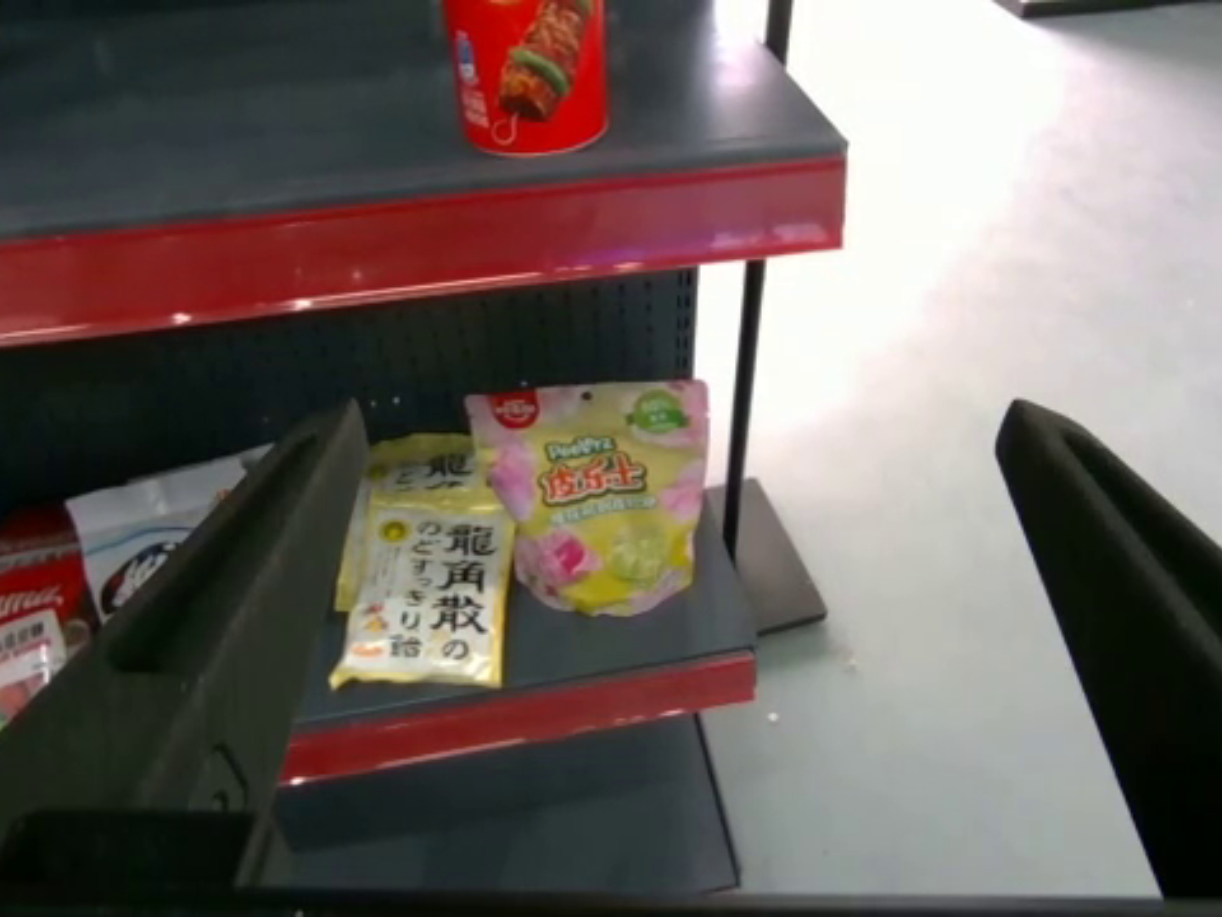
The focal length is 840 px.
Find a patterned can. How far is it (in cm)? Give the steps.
Position in the image: (528, 42)
Edges: (456, 77), (604, 77)
Apparent size = 604 - 456 = 148 px
True size ≈ 6.3 cm
Distance = focal length × true size / apparent size = 840 × 6.3 / 148 = 35.8 cm
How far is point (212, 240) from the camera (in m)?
0.337
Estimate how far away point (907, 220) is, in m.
2.232
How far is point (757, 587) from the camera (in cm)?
137.3
